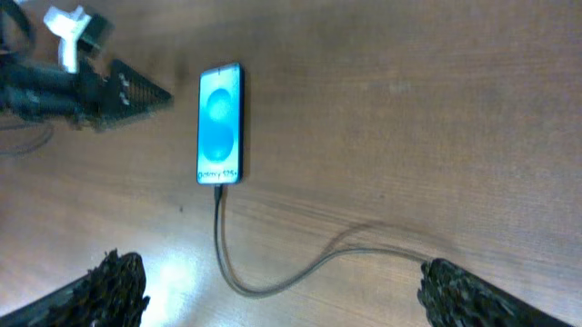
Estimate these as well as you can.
camera-to-surface at <163, 190> distance ... 45.1 cm
depth reading for the surface at <55, 98> ... 31.2 cm
the surface at <396, 54> camera distance ... 31.1 cm
direct distance the surface at <55, 98>–the surface at <188, 87> ... 17.4 cm
the surface at <98, 226> depth ... 51.8 cm
